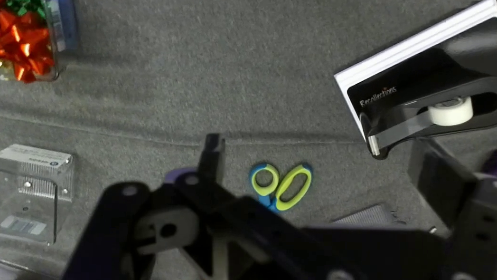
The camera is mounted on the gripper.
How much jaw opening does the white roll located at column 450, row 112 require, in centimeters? 2.8 cm
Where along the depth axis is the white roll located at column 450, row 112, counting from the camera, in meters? 0.380 m
